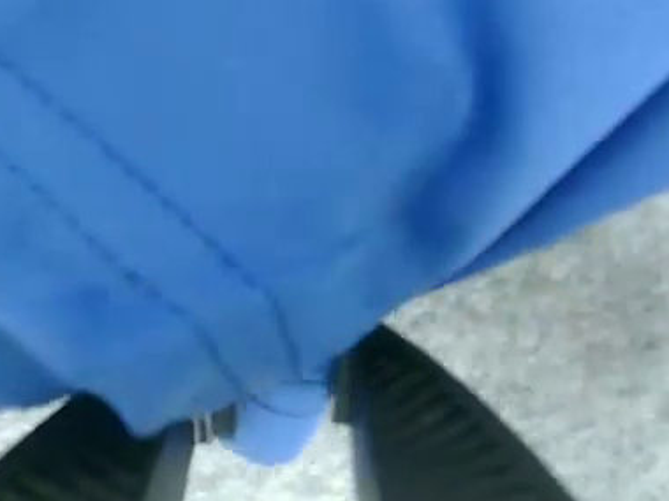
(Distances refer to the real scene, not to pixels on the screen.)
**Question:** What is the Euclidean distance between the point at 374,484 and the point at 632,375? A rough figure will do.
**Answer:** 9 centimeters

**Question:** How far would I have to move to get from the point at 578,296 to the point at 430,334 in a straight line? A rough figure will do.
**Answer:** 3 centimeters

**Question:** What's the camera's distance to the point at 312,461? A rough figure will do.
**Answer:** 15 centimeters

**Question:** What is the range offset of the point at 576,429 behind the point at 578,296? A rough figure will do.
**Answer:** 2 centimeters

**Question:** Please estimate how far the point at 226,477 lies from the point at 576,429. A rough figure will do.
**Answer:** 7 centimeters

